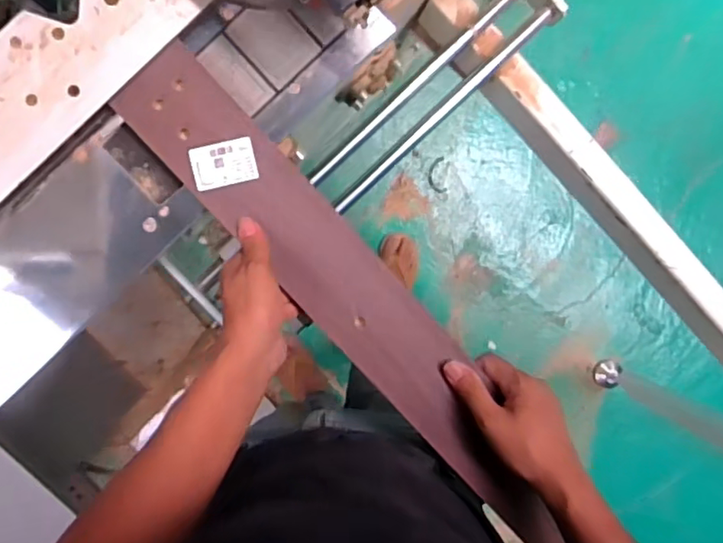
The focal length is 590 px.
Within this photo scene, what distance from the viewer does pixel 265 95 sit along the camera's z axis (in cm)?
58.8

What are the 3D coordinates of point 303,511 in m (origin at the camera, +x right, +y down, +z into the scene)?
(-0.041, 0.168, 0.410)

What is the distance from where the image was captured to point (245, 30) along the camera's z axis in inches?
22.90

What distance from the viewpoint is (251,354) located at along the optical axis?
19.35 inches

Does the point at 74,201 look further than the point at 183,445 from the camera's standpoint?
Yes

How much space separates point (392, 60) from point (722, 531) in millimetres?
1264

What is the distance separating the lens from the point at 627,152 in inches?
61.21

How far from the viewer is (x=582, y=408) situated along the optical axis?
1557 millimetres

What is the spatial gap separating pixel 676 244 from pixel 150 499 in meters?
0.679

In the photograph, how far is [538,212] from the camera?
1.562 meters

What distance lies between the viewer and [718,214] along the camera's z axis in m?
1.576

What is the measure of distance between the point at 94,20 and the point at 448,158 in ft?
3.618

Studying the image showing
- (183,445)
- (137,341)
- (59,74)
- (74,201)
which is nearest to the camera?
(183,445)

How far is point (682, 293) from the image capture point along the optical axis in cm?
78.1

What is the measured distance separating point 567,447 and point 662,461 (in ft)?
3.482

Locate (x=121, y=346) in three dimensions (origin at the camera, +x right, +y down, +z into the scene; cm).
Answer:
(-61.0, 19.0, 146.7)

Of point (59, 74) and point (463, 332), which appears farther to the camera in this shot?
point (463, 332)

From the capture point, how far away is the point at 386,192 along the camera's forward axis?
1516 mm

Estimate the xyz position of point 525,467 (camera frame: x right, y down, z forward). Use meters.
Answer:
(0.149, 0.179, 0.544)

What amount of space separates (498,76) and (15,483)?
722mm

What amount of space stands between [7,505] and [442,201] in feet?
3.884

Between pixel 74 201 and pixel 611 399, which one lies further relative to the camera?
pixel 611 399

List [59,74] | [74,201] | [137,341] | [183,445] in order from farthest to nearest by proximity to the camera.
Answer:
[137,341], [74,201], [59,74], [183,445]
